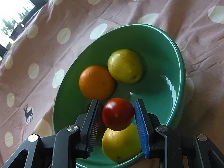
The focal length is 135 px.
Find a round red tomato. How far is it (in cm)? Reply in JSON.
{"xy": [118, 113], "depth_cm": 10.1}
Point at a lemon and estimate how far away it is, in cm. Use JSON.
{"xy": [120, 143], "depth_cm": 12.8}
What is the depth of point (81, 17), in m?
0.493
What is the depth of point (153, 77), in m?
0.205
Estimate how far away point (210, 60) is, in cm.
16.8
